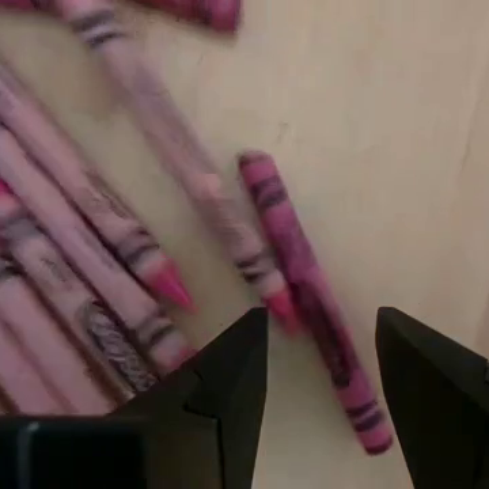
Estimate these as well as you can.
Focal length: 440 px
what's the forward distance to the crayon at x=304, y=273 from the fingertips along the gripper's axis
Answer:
0.007 meters
